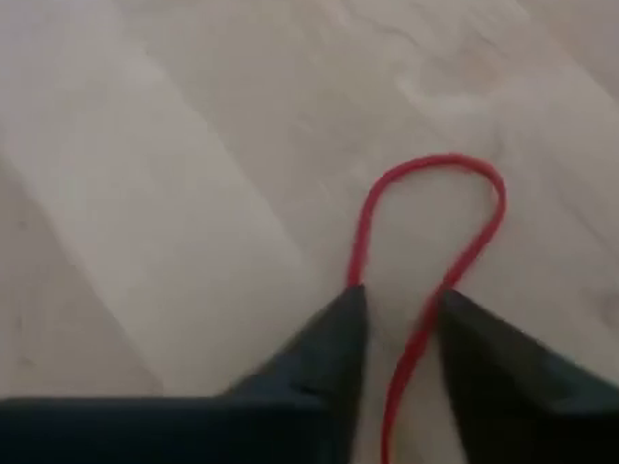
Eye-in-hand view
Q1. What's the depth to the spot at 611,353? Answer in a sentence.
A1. The spot at 611,353 lies at roughly 8.8 cm from the camera.

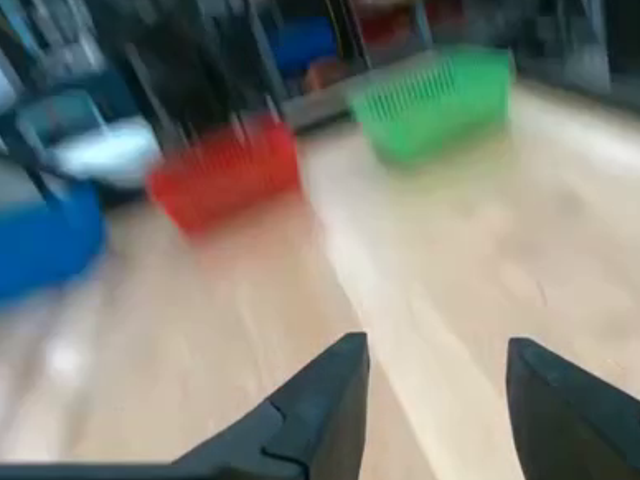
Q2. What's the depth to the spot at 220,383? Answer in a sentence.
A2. The spot at 220,383 lies at roughly 34.7 cm from the camera.

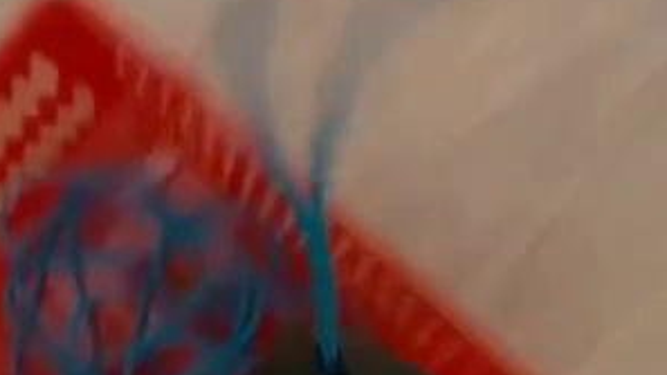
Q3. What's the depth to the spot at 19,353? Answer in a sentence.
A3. The spot at 19,353 lies at roughly 19.5 cm from the camera.

